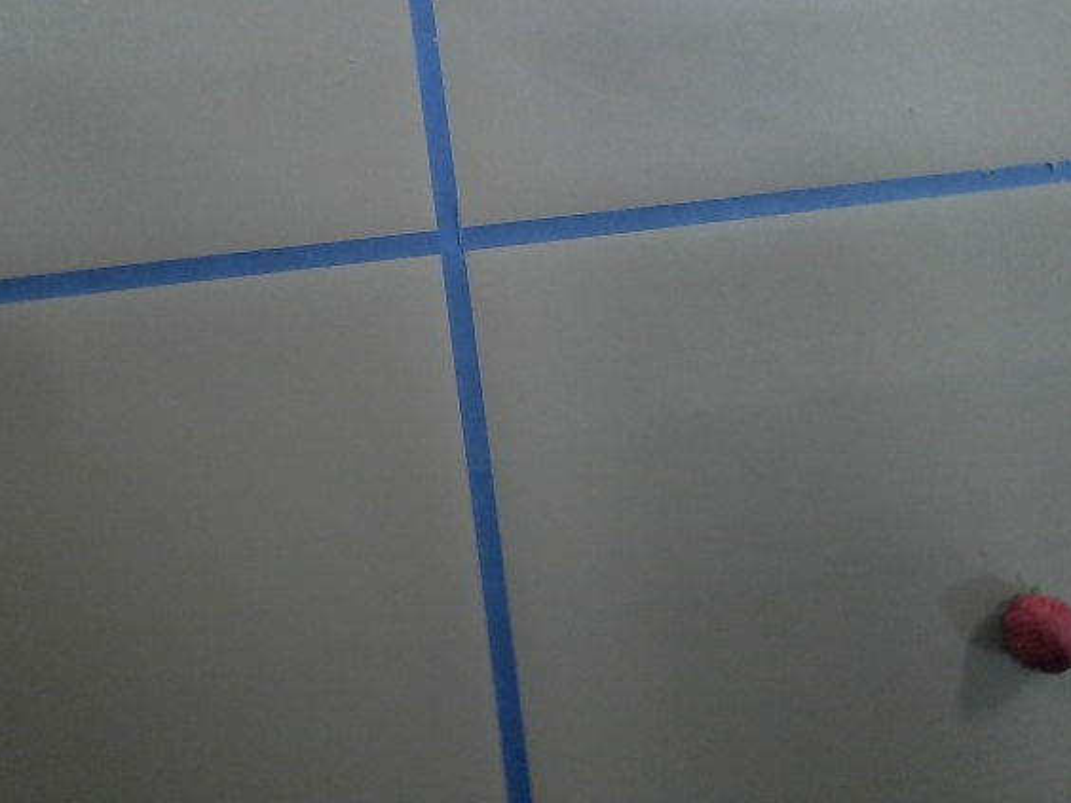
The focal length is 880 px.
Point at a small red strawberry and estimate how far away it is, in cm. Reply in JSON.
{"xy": [1045, 633], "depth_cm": 34.6}
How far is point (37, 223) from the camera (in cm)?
34.6
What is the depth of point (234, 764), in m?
0.339
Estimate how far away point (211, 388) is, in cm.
34.8
